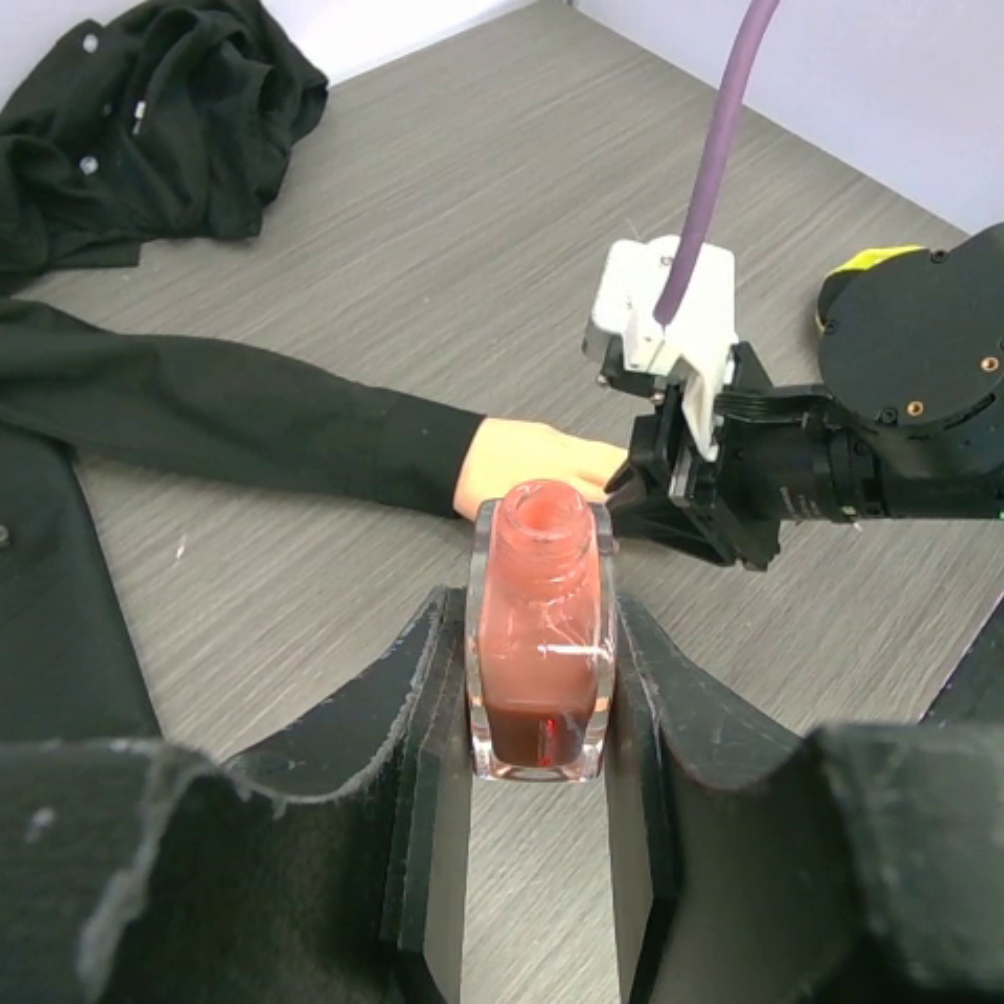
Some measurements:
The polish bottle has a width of 2 cm.
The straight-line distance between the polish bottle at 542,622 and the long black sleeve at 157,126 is 61 cm.
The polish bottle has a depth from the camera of 11 cm.
